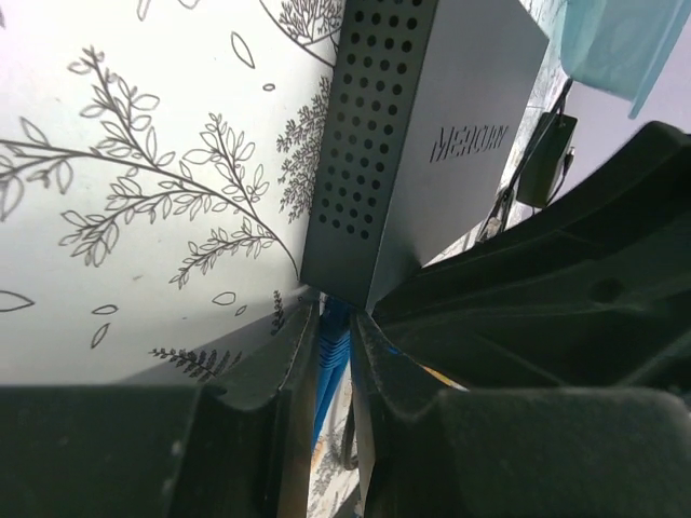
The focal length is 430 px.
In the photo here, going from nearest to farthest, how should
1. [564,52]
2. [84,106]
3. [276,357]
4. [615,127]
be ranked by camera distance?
[84,106] < [276,357] < [564,52] < [615,127]

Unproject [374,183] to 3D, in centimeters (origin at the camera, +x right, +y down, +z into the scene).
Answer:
(1.0, -2.2, 11.8)

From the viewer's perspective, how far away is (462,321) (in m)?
0.147

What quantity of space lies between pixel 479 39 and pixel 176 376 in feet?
0.430

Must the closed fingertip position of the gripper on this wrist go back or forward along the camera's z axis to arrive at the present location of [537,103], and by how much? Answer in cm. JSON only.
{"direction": "forward", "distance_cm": 24.6}

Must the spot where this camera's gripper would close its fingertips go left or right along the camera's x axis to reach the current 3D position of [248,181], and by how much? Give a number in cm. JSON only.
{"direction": "left", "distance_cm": 2.0}

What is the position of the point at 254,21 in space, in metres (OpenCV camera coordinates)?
(-0.017, -0.049, 0.085)

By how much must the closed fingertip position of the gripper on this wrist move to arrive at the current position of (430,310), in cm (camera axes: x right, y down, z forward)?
(3.5, -0.1, 0.2)

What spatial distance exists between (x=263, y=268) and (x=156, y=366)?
0.039 metres

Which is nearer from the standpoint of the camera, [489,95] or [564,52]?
[489,95]

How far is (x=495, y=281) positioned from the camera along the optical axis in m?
0.157

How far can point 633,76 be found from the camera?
0.353m

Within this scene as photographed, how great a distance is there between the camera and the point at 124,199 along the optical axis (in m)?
0.075

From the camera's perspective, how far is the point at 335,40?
0.359 feet

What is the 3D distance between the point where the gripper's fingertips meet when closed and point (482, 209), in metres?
0.122

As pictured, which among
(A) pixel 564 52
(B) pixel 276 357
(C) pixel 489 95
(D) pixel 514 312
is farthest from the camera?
(A) pixel 564 52

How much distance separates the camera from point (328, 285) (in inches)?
5.35

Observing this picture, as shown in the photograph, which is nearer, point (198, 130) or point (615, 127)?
point (198, 130)

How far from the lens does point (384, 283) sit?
0.141 m

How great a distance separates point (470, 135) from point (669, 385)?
10.9cm

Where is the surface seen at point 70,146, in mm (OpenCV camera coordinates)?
(-41, -18, 64)

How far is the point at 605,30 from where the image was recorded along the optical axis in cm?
34.7

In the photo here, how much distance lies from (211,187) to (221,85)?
0.021 metres

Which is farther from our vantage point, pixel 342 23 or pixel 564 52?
pixel 564 52

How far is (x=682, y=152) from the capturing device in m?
0.130

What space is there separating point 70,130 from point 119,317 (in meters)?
0.037

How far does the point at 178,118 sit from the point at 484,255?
119 mm
